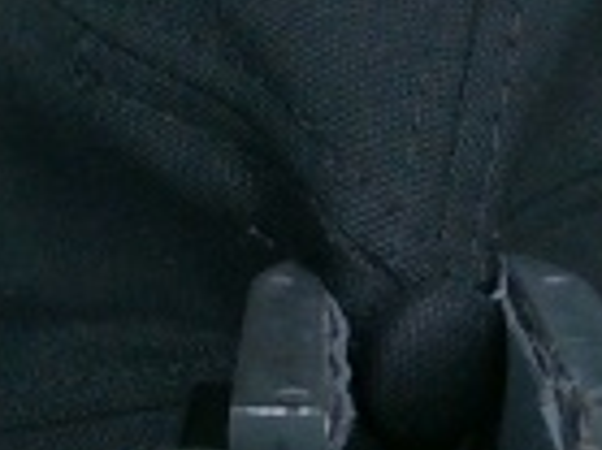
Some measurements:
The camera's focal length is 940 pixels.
Pick the nearer of point (305, 361) and the black cap at (348, 80).
Answer:
point (305, 361)
Pick the nearer of point (430, 175) and point (88, 287).
Answer:
point (430, 175)
Give me the depth of the little round button at (422, 356).
Answer:
~9.8 centimeters
Give the depth of point (365, 209) relative to the camera.
Answer:
~10.3 centimeters
